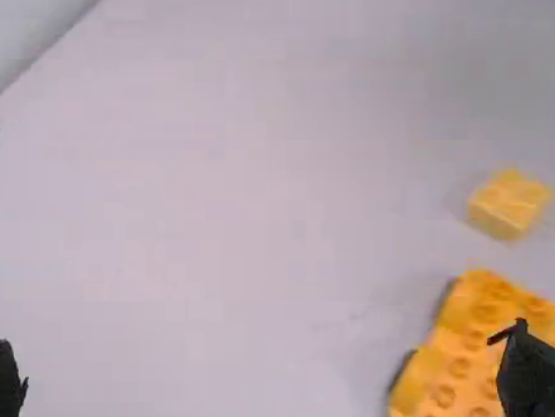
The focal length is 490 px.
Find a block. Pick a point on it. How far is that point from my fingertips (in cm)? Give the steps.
Where the fingertips would meet: at (258, 363), depth: about 9.5 cm
Block: at (506, 205), depth: about 28.1 cm
Forward = object depth - fingertip depth = 28.1 - 9.5 = 18.6 cm
Right of the fingertips: about 14.3 cm
Down from the fingertips: about -2.2 cm
Distance = sqrt(forward^2 + right^2 + down^2) = sqrt(18.6^2 + 14.3^2 + (-2.2)^2) = 23.6 cm
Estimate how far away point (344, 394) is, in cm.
24.9
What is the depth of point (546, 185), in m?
0.310
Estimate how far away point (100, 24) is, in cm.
51.4
